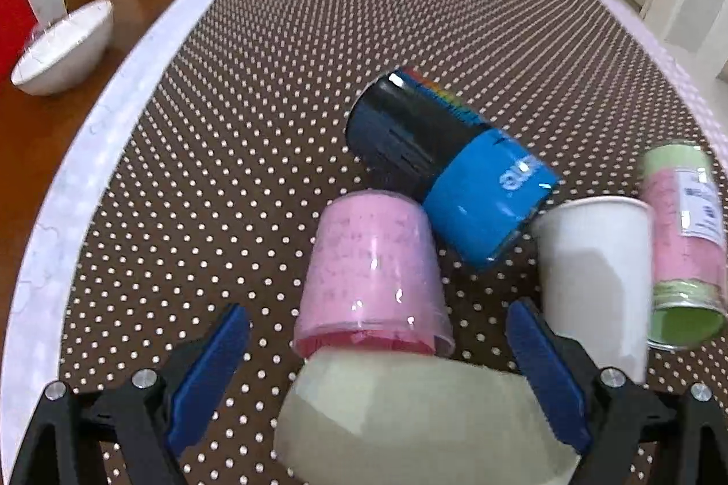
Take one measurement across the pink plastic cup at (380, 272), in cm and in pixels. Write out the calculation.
Physical span: about 5.7 cm
Edges: (307, 274), (439, 272)
Span in pixels = sqrt((439 - 307)^2 + (274 - 272)^2) = 132 px
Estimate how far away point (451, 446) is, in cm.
8.9
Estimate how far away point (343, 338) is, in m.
0.128
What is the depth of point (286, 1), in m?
0.357
